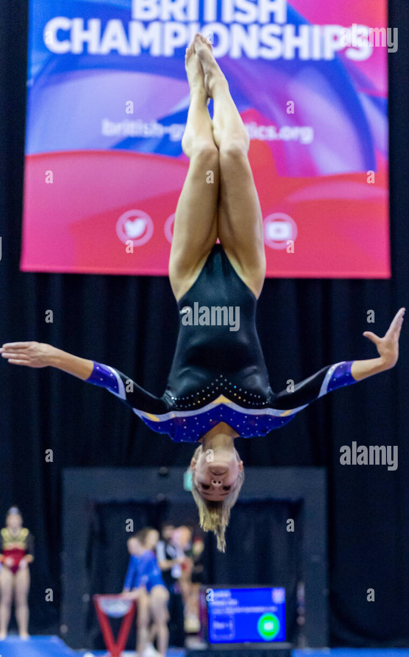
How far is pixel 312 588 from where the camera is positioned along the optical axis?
23.4 ft

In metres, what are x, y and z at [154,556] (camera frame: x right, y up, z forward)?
(-0.39, -1.80, 7.03)

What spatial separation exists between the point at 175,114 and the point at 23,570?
157 inches

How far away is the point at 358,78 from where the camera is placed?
753 cm

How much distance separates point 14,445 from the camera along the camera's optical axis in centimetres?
785

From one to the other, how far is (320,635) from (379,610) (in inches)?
34.6

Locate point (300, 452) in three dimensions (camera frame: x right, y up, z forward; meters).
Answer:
(0.85, -1.10, 7.94)

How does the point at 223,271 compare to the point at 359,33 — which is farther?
the point at 359,33

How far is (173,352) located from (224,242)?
3626mm

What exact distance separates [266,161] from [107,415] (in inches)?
103

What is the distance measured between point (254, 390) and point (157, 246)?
11.6 ft

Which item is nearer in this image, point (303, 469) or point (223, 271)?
point (223, 271)

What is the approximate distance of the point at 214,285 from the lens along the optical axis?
440 cm

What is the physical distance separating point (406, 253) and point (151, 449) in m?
2.87

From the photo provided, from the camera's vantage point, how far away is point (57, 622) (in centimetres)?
767

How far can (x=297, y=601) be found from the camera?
7181 mm

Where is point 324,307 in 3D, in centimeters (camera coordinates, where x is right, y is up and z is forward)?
(108, 19, 807)

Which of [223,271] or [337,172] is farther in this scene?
[337,172]

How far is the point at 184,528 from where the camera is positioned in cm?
730

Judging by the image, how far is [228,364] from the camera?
165 inches

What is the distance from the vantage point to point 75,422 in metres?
7.90
